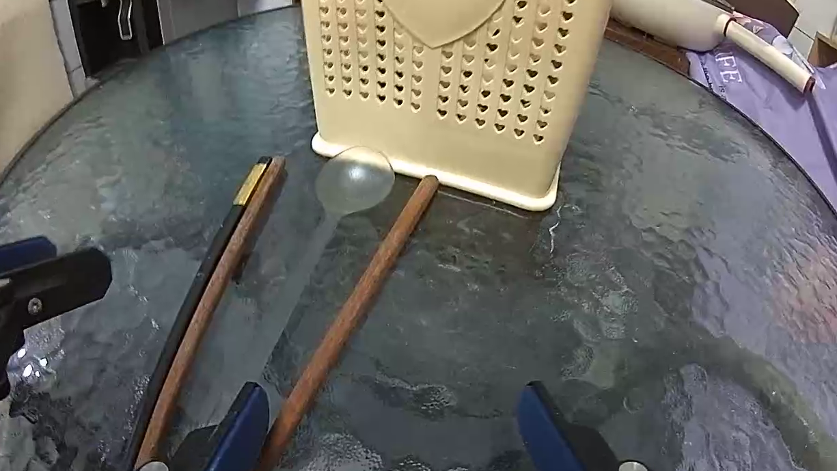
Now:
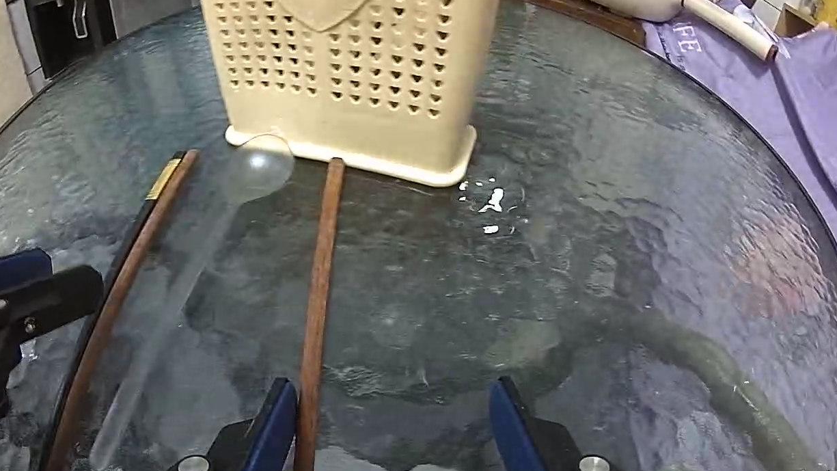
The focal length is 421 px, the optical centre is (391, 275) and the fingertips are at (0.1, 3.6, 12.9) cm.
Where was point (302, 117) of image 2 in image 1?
[400, 131]
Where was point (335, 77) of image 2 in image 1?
[442, 95]
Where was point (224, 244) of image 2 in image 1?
[324, 255]
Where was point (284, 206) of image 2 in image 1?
[382, 221]
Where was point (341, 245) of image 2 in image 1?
[439, 265]
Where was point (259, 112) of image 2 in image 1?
[354, 123]
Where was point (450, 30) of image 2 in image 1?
[564, 60]
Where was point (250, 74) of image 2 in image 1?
[348, 83]
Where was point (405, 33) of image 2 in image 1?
[519, 59]
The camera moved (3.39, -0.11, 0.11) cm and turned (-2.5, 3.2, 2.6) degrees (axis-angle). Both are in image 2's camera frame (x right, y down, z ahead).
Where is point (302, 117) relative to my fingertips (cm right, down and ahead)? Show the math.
Match in image 1: (400, 131)
Lens distortion: too large to triangulate
Depth ≈ 19.3 cm
Right of the camera ≈ -4.4 cm
Down from the camera ≈ -7.8 cm
Offset = (right, down, depth) - fingertips = (-4.4, -7.8, 19.3) - (0.1, 3.6, 12.9) = (-4.5, -11.4, 6.4) cm
Would the fingertips close on that exact spot? no
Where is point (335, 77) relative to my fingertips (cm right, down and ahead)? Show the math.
Match in image 1: (442, 95)
Lens distortion: too large to triangulate
Depth ≈ 17.0 cm
Right of the camera ≈ -2.5 cm
Down from the camera ≈ -8.7 cm
Offset = (right, down, depth) - fingertips = (-2.5, -8.7, 17.0) - (0.1, 3.6, 12.9) = (-2.6, -12.3, 4.1) cm
Would the fingertips close on that exact spot? no
